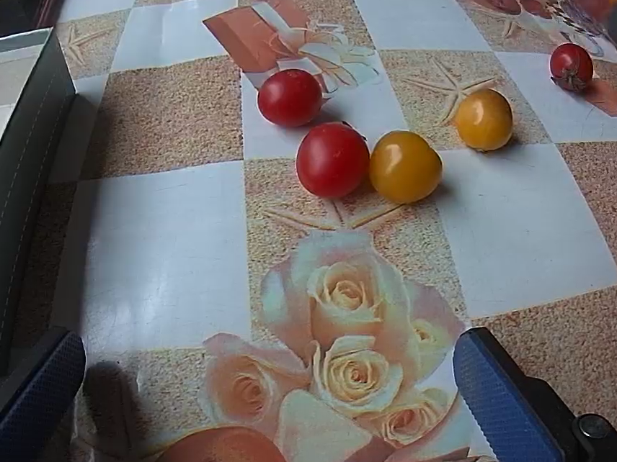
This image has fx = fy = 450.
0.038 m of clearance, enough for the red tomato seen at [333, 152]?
Yes.

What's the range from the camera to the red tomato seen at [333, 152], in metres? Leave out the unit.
0.13

